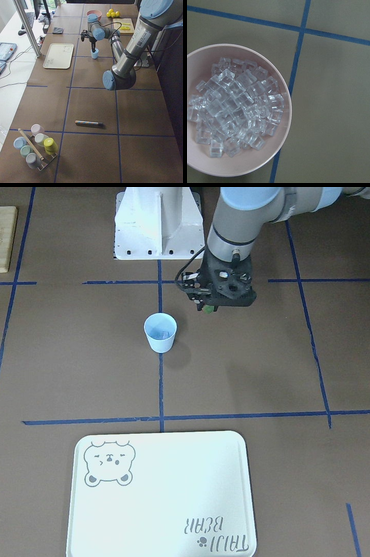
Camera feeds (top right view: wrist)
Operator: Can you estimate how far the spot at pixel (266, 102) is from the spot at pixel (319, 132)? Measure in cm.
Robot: Around 13.5cm, point to point.
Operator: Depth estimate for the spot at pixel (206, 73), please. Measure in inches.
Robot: 12.7in, roughly.
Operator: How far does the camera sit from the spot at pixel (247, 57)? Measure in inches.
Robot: Close to 11.7in.
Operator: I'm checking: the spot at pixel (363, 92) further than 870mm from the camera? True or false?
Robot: false
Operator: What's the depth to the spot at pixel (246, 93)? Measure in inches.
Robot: Somewhere near 11.9in.
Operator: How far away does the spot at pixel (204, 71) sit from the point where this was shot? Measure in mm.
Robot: I'd estimate 318mm.
